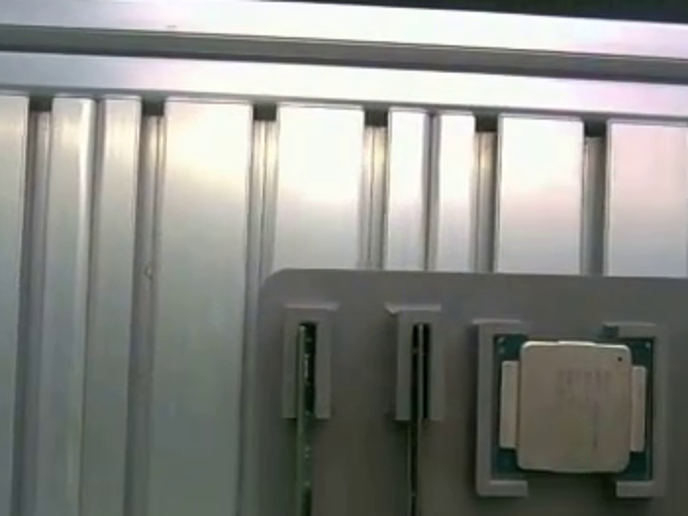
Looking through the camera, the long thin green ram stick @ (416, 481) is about 25 centimetres away.
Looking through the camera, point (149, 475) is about 26 centimetres away.
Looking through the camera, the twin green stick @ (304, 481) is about 24 centimetres away.
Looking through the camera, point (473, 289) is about 27 centimetres away.
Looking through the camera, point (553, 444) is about 25 centimetres away.
